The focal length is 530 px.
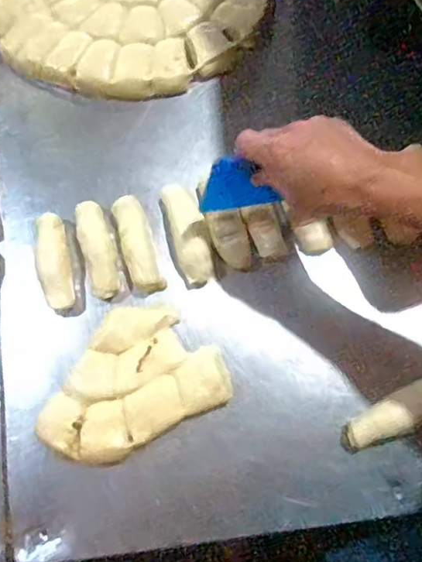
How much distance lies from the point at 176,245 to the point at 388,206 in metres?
0.228

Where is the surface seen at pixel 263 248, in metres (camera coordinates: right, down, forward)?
(0.055, -0.033, 0.553)

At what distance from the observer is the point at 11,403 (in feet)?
1.760

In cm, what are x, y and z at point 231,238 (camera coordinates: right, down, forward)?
(2.2, -4.4, 54.8)

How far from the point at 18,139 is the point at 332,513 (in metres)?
0.521

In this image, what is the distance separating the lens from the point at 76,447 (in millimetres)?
494

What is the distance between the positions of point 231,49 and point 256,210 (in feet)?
0.666

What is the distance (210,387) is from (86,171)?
0.274 metres

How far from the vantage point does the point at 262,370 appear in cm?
52.9

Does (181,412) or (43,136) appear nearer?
(181,412)

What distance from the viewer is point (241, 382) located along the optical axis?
52.7cm

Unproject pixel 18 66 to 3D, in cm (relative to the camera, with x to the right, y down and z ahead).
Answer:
(-22.3, -24.7, 60.7)

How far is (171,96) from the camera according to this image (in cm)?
59.3

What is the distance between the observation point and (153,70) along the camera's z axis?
0.590m

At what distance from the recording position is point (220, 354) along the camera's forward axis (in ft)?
1.696

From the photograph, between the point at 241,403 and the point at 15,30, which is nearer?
the point at 241,403

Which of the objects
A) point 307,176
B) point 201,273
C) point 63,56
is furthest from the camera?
point 63,56

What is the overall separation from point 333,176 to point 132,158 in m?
0.263

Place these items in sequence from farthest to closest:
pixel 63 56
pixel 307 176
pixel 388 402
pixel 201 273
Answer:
pixel 63 56
pixel 201 273
pixel 388 402
pixel 307 176

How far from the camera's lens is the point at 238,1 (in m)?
0.607

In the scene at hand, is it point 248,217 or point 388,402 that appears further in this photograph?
point 248,217

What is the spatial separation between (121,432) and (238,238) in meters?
0.225

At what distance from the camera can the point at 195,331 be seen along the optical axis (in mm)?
539
